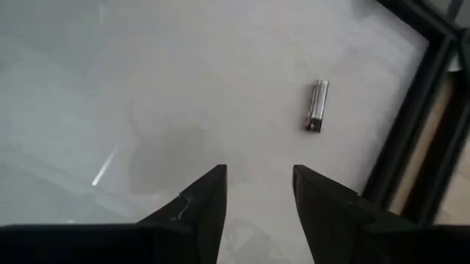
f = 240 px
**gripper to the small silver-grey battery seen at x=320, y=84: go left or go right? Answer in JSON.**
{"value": "right"}

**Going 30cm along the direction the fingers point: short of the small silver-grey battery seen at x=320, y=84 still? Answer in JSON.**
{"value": false}

